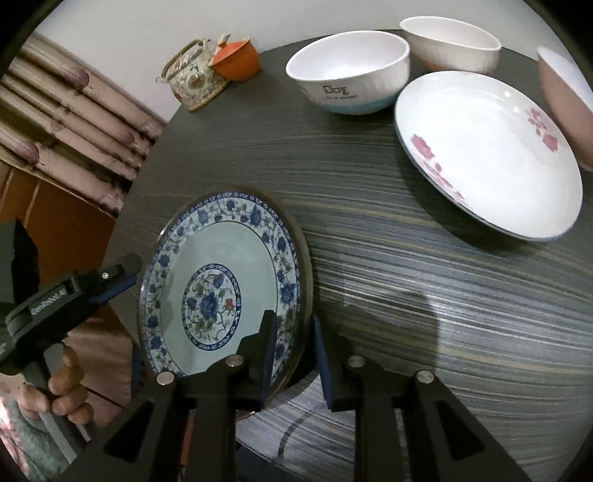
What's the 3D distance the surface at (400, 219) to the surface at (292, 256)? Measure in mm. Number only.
77
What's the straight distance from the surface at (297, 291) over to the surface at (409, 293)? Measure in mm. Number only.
69
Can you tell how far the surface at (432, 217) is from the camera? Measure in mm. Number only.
131
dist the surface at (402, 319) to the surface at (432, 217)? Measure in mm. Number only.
70
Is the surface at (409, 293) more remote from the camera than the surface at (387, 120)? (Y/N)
N.
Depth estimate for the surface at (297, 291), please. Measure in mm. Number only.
130
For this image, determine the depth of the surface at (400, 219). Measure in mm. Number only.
142
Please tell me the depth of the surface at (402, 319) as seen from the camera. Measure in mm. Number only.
124
